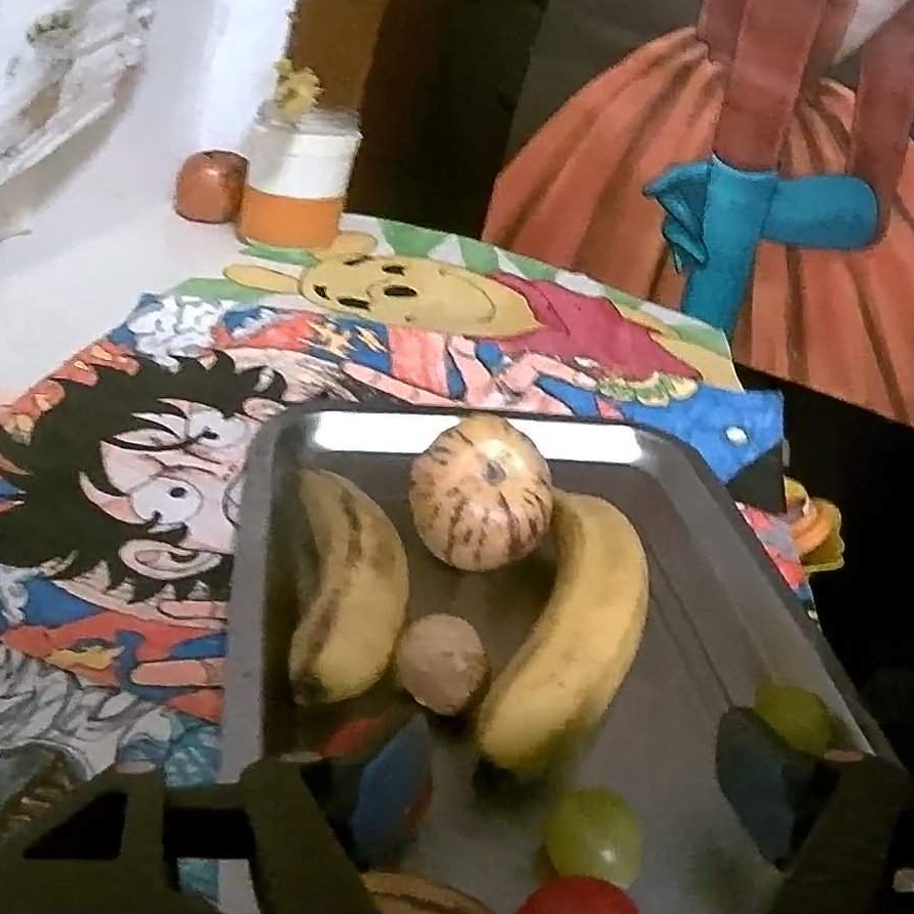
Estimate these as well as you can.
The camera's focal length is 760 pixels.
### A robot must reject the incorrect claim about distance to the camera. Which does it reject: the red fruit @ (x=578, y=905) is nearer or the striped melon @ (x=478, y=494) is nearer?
the striped melon is nearer

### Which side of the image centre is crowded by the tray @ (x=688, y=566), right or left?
right

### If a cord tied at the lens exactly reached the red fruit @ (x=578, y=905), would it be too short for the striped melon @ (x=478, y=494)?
yes

